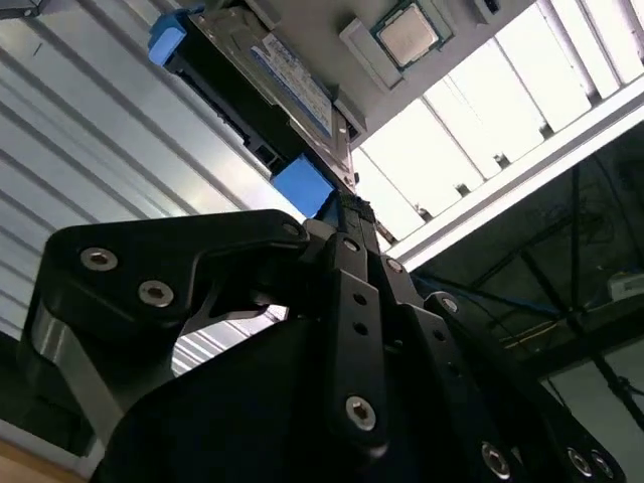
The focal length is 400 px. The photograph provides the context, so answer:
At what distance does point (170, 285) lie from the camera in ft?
0.250

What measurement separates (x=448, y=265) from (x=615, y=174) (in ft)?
1.876

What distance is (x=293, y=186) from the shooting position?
183 millimetres

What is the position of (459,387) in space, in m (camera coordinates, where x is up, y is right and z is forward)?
(-0.029, 0.028, 0.079)

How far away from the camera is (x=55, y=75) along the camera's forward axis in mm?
312

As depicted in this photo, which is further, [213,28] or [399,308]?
[213,28]

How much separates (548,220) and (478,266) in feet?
0.868

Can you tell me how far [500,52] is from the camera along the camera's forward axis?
29.6cm

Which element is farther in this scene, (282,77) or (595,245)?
(595,245)

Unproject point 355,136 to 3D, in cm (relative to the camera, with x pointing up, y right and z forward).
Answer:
(7.4, 2.6, 28.7)

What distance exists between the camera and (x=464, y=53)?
28.8 cm

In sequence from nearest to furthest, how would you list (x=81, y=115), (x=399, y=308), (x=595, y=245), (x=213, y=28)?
(x=399, y=308)
(x=213, y=28)
(x=81, y=115)
(x=595, y=245)

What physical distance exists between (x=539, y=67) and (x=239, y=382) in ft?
1.091

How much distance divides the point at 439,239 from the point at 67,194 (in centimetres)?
35.3

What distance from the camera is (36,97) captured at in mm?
321

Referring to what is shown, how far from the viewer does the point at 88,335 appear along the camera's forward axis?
6.9 cm

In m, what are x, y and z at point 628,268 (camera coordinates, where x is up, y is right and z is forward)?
(-0.101, 1.087, 1.391)

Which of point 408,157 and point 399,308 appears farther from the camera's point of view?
point 408,157

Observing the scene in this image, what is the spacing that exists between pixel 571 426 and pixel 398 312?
1.78 inches

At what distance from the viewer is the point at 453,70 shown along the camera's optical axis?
0.303 metres

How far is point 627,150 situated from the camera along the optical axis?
1.173 m

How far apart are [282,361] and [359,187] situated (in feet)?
0.963

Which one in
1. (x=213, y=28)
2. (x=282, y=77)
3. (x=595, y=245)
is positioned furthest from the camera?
(x=595, y=245)
